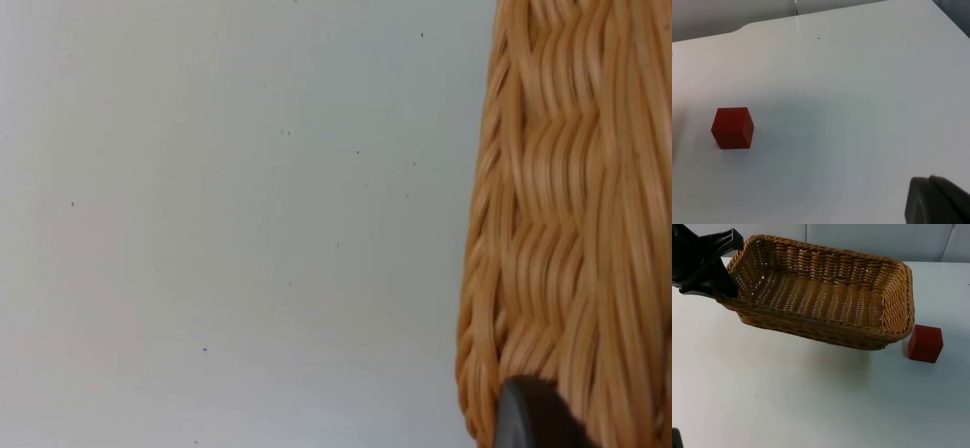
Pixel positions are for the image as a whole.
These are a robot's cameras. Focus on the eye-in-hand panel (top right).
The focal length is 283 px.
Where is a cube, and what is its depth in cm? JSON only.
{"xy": [732, 128], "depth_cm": 44.6}
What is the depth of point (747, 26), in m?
0.73
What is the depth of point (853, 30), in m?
0.70
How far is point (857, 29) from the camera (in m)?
0.70
